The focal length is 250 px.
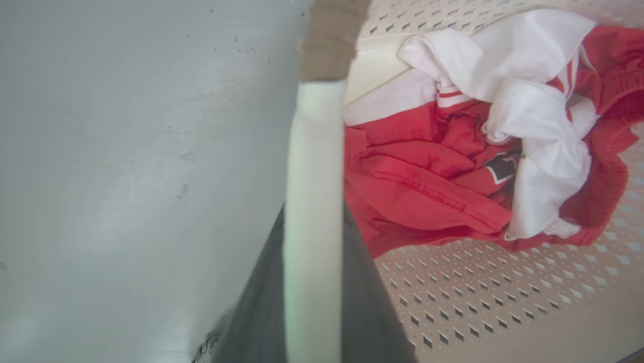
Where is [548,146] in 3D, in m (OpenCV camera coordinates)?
(0.186, -0.022, 0.195)

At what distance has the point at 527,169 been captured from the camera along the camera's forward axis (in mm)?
208

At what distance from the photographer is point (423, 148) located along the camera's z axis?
234 mm

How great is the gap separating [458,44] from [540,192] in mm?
149

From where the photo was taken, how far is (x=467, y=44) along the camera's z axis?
21.7 centimetres

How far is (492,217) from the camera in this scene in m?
0.213

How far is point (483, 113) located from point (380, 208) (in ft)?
0.447

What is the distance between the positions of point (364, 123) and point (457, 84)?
0.090m

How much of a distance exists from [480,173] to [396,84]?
0.376ft

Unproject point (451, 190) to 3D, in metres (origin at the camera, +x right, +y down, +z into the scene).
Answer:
(0.116, 0.015, 0.219)

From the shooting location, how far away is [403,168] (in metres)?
0.225

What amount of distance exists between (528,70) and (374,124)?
13.5 centimetres

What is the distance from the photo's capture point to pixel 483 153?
23.2 cm

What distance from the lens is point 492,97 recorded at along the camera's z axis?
214 millimetres

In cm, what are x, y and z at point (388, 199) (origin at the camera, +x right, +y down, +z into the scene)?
(6.2, 2.3, 22.7)

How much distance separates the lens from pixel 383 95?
243 mm

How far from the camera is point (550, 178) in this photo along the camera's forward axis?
0.669 ft

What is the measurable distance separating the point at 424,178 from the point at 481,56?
0.121 m
